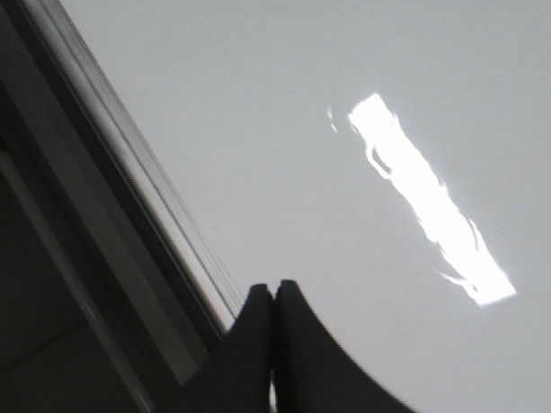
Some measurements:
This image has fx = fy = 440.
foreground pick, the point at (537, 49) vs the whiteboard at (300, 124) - The whiteboard at (300, 124).
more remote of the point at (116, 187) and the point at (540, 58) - The point at (540, 58).
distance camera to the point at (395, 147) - 30.1 centimeters.
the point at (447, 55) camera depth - 32.4 centimeters.
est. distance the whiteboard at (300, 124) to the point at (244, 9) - 9.0 centimeters.
